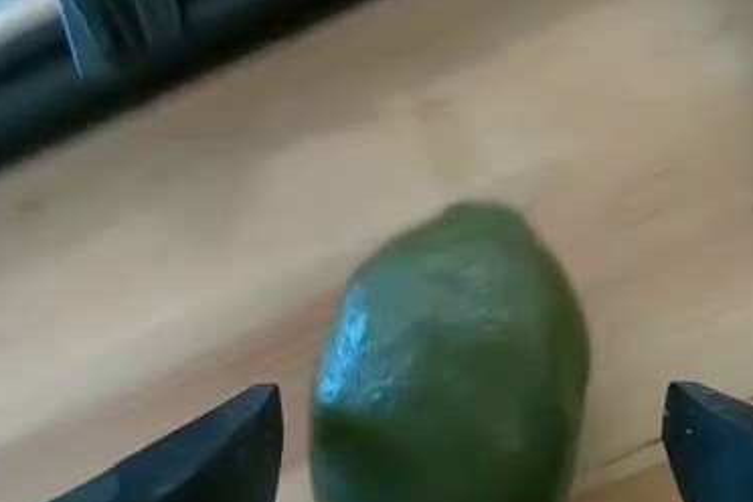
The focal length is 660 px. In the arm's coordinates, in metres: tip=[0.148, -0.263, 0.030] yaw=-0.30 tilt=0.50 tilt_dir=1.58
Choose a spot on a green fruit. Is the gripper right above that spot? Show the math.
Green fruit: at (448, 389)
Where the gripper would land: (487, 411)
Offset right in the image ≈ -0.005 m
Offset up in the image ≈ 0.004 m
Image right, in the arm's axes = (cos(yaw), sin(yaw)) = (cos(-0.30), sin(-0.30)) = (0.955, -0.296)
Image up, in the arm's axes = (-sin(yaw), cos(yaw)) = (0.296, 0.955)
Move = offset right · image right + offset up · image up = -0.005 · (0.955, -0.296) + 0.004 · (0.296, 0.955) = (-0.004, 0.005) m
Target = tip + move = (0.148, -0.263) + (-0.004, 0.005) = (0.144, -0.258) m
Distance to move = √((-0.004)² + 0.005²) = 0.006 m
Lined up (within 0.02 m)? 0.006 < 0.02, so yes
